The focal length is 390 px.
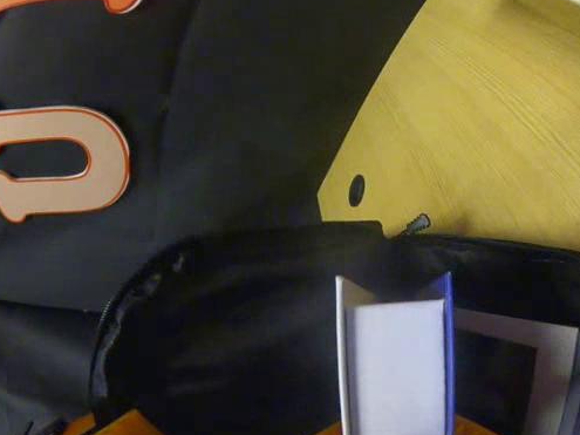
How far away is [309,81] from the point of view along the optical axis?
0.532 m

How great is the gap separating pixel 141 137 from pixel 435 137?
42.0 cm

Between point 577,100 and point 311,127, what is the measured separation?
442mm

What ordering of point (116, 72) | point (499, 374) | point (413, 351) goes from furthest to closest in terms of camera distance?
point (116, 72), point (499, 374), point (413, 351)

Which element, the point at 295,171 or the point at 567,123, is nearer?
the point at 567,123

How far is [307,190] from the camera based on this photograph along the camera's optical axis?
732 millimetres

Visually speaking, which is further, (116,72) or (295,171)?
(295,171)

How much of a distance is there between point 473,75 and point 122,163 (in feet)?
1.691

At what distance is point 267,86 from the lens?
522mm

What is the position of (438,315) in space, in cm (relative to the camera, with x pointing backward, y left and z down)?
(-10.6, -4.5, 3.5)

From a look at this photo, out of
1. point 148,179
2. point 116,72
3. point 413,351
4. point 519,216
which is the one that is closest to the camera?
point 413,351

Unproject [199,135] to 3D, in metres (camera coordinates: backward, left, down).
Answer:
(-0.565, 0.145, -0.145)

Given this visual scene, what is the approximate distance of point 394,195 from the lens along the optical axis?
1.479ft

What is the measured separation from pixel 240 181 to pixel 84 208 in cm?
29.8

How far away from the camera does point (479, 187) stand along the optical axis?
0.303 meters

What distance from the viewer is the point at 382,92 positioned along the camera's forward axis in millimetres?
526

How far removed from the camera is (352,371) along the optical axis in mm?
109

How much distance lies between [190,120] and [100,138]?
147 millimetres

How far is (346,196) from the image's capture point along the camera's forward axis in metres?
0.600

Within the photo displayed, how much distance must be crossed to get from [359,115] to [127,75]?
1.229 feet

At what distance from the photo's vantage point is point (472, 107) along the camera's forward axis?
12.76 inches

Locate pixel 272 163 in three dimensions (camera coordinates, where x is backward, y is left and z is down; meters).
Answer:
(-0.651, 0.033, -0.106)

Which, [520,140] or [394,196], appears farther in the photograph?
[394,196]
